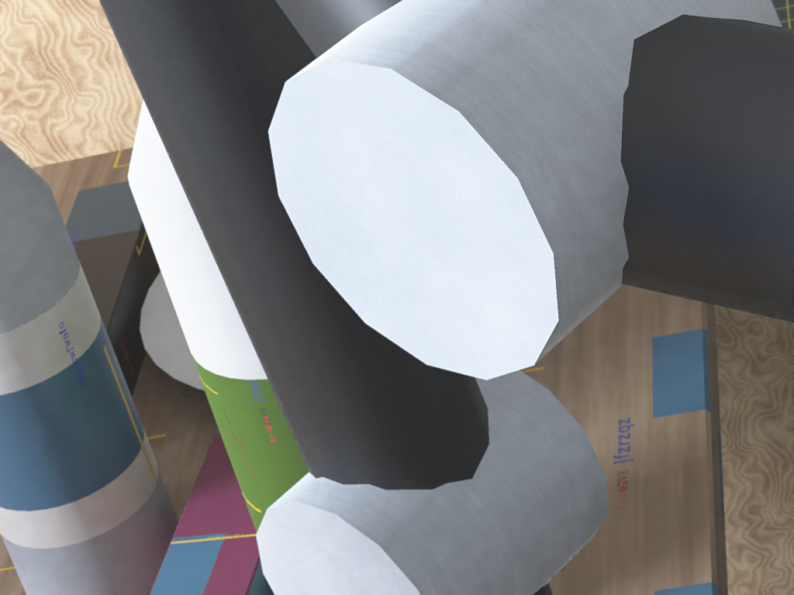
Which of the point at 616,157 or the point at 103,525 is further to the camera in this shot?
the point at 103,525

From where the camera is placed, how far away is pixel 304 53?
2.649 ft

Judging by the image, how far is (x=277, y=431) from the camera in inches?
40.33

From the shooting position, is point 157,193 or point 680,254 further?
point 157,193

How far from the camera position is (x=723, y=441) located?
1.839 meters

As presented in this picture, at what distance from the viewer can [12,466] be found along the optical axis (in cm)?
114.0

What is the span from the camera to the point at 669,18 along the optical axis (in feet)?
1.913

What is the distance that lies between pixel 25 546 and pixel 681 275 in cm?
64.0

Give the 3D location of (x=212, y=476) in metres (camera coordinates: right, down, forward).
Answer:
(-0.081, 0.079, 1.178)

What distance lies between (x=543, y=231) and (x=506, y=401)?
0.341 m

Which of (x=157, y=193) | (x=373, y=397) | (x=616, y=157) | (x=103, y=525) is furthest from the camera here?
(x=103, y=525)

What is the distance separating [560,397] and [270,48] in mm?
459

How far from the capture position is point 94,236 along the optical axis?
1.394 m

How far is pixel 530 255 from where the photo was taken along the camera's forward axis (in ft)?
1.842

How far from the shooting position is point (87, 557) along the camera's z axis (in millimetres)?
1165

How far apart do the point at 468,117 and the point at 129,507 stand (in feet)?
2.105

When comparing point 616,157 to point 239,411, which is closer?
point 616,157

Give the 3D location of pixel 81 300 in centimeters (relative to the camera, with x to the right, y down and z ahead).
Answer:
(-13.4, 0.1, 112.8)

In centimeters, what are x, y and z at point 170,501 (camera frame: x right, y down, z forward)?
(-10.2, 9.2, 120.4)

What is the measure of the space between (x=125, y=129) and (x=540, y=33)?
119.2cm

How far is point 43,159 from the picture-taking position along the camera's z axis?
1.757 meters

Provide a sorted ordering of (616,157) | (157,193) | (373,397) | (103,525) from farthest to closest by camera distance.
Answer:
(103,525) > (157,193) > (373,397) > (616,157)

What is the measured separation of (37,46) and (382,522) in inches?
36.13
